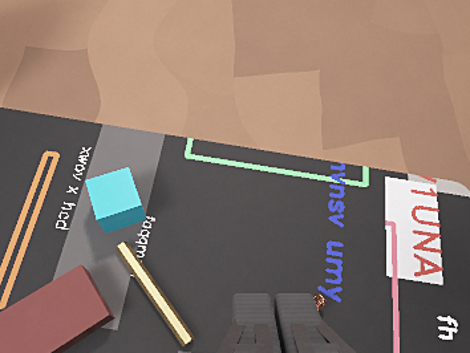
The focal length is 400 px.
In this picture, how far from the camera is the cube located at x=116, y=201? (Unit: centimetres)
The camera is 22.8 cm from the cube located at x=116, y=201.

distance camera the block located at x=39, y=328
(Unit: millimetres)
About 204 mm.

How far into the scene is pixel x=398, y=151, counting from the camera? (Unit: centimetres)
Approximately 29.0 cm.

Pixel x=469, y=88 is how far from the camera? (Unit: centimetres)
Somewhere near 32.1 cm.

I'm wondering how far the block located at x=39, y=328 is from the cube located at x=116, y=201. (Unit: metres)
Just about 0.076 m.

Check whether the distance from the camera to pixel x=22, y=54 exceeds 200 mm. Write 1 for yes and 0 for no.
1

